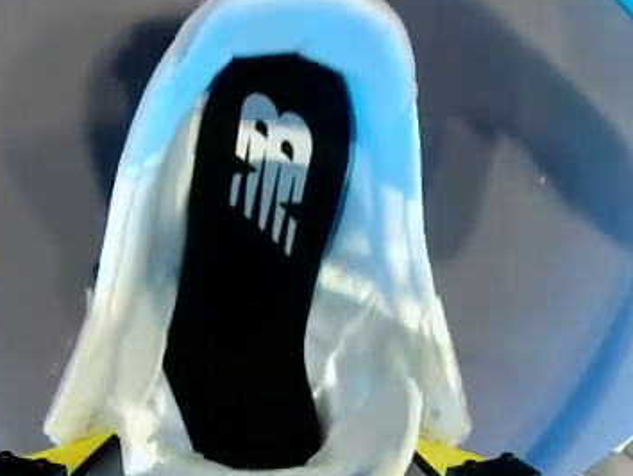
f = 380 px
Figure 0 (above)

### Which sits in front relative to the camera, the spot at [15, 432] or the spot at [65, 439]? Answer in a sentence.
When the spot at [15, 432] and the spot at [65, 439] are compared by distance to the camera, the closer is the spot at [65, 439].

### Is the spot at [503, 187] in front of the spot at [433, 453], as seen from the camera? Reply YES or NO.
NO.

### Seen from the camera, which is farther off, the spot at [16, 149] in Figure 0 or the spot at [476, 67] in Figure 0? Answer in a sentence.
Of the spot at [16, 149] in Figure 0 and the spot at [476, 67] in Figure 0, the more remote from the camera is the spot at [476, 67] in Figure 0.

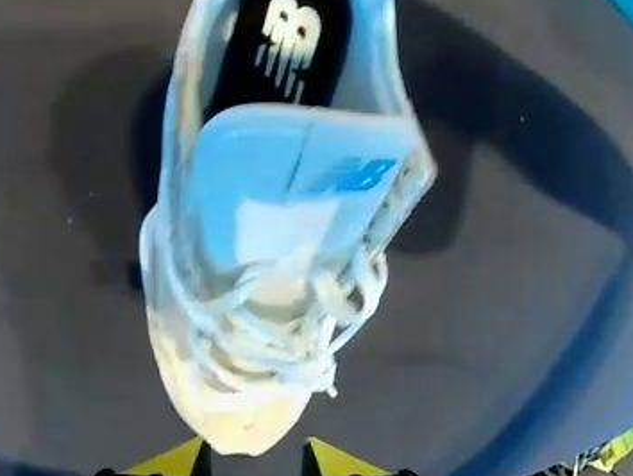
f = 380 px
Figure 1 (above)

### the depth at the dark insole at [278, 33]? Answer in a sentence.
The estimated depth of the dark insole at [278, 33] from the camera is 6.8 in.

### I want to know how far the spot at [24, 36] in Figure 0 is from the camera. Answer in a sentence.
The spot at [24, 36] in Figure 0 has a depth from the camera of 5.0 in.

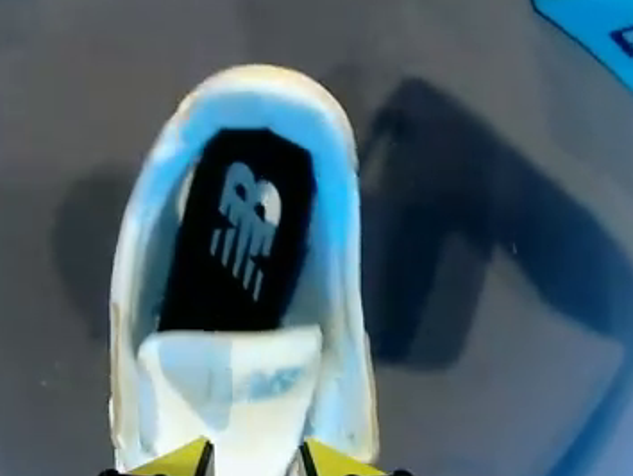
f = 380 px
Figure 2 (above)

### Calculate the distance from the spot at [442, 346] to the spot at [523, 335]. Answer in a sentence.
The spot at [442, 346] and the spot at [523, 335] sit about 3.4 in from each other.

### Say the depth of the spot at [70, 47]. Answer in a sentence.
In this image, the depth of the spot at [70, 47] is roughly 6.9 in.

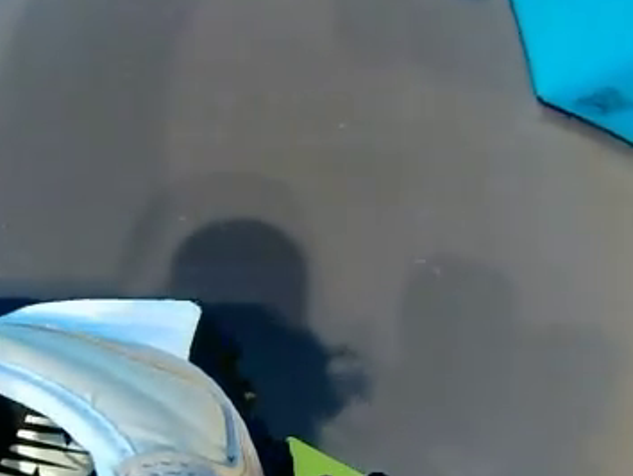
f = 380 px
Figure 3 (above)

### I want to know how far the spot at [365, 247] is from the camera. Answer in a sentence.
Measured from the camera, the spot at [365, 247] is 7.7 in away.

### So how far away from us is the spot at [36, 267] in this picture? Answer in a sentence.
As far as I can tell, the spot at [36, 267] is 6.3 in from the camera.

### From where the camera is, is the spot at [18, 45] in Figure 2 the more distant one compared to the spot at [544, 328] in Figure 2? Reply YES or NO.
NO.

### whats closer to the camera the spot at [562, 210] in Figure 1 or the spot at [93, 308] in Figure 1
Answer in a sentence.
Between the spot at [562, 210] in Figure 1 and the spot at [93, 308] in Figure 1, the one more in the foreground is the spot at [93, 308] in Figure 1.

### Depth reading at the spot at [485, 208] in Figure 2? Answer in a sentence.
From the lens, the spot at [485, 208] in Figure 2 is about 10.0 in away.

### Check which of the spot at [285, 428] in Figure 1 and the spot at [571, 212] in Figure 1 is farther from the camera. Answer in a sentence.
Ranking the spot at [285, 428] in Figure 1 and the spot at [571, 212] in Figure 1 by depth, the farther comes out as the spot at [571, 212] in Figure 1.

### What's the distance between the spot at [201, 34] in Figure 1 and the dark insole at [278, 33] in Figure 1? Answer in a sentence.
The actual distance between the spot at [201, 34] in Figure 1 and the dark insole at [278, 33] in Figure 1 is close to 2.4 in.

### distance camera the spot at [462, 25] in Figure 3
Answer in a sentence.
In camera coordinates, the spot at [462, 25] in Figure 3 has a depth of 8.4 in.

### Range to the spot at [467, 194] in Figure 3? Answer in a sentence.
The camera is separated from the spot at [467, 194] in Figure 3 by 8.2 in.

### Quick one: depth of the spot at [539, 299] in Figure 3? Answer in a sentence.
The depth at the spot at [539, 299] in Figure 3 is 8.6 in.

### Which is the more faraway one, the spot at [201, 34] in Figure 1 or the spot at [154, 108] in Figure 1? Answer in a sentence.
Of the spot at [201, 34] in Figure 1 and the spot at [154, 108] in Figure 1, the more remote from the camera is the spot at [154, 108] in Figure 1.

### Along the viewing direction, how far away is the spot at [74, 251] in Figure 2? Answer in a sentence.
The spot at [74, 251] in Figure 2 has a depth from the camera of 7.1 in.

